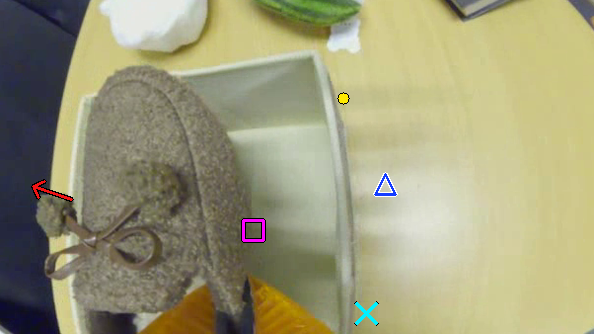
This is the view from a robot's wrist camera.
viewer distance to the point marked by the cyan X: 299 mm
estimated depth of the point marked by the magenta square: 319 mm
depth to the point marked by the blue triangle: 319 mm
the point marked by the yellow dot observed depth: 345 mm
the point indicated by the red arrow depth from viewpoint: 686 mm
